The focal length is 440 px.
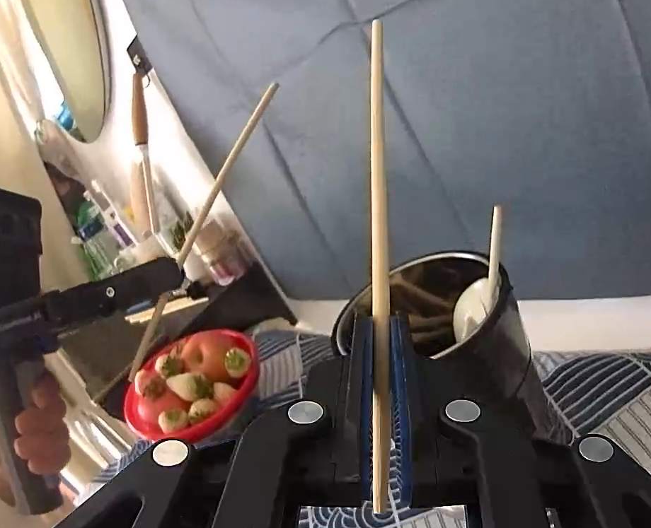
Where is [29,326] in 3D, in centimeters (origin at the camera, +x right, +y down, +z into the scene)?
(-14.9, 3.5, 18.0)

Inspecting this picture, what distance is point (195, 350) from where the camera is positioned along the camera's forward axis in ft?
1.571

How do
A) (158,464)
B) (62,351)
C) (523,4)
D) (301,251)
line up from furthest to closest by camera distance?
1. (62,351)
2. (301,251)
3. (523,4)
4. (158,464)

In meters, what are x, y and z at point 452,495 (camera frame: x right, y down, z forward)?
(0.022, 0.043, 0.070)

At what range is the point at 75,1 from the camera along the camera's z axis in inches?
23.88

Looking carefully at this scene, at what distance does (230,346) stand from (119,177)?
0.628 metres

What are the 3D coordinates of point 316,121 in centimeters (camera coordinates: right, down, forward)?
(-1.1, -14.7, 43.5)

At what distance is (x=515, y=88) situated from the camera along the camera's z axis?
0.923 feet

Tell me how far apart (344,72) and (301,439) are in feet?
1.182

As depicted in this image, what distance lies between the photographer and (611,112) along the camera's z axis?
24.3 cm

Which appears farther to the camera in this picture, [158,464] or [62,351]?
[62,351]

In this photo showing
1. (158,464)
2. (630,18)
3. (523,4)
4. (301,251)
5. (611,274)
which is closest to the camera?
(158,464)

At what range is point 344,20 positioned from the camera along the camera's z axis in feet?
1.100

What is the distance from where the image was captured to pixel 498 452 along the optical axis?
6.7 centimetres

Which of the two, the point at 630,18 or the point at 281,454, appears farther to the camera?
the point at 630,18

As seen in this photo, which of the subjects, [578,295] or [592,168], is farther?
[578,295]

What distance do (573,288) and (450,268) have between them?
0.598 feet

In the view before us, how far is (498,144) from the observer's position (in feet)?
1.052

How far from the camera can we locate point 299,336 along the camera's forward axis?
0.579 metres

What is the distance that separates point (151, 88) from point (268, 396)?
0.492 meters

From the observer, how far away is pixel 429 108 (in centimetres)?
34.1

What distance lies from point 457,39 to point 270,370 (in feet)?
1.440

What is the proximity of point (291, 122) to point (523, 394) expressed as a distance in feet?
1.201
